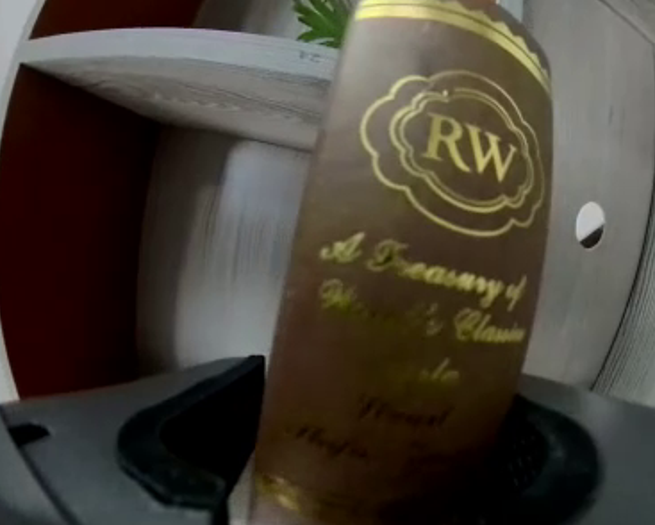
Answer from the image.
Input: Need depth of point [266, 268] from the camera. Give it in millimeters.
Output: 221 mm
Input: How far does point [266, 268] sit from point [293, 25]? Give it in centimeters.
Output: 20.7 cm
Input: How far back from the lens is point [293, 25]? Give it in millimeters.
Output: 176 mm
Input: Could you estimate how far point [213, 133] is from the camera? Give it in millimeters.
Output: 197 mm
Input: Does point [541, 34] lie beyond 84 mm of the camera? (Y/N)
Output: Y
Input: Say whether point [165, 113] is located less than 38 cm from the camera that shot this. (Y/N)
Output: Y
